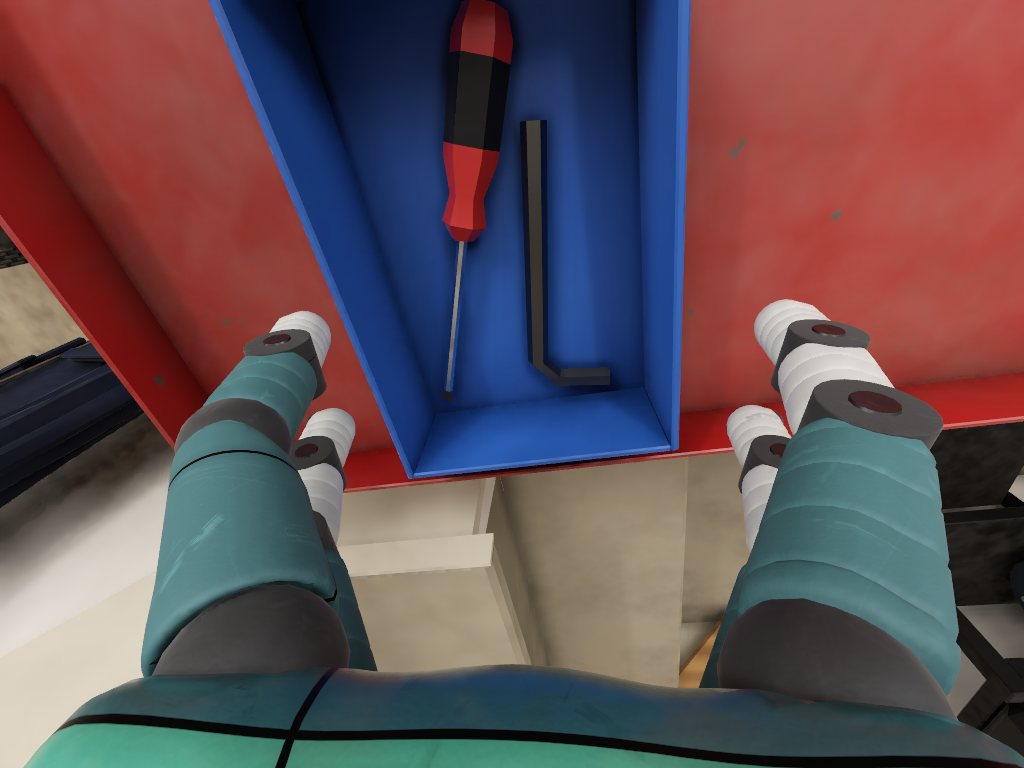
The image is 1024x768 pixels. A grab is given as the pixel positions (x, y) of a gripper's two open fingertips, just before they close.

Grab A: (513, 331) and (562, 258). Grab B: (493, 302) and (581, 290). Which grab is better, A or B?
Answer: B

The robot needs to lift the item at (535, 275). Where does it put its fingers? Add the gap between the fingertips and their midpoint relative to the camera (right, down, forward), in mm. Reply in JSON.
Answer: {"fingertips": [[503, 291], [568, 269]], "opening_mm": 41, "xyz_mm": [14, -62, 245]}

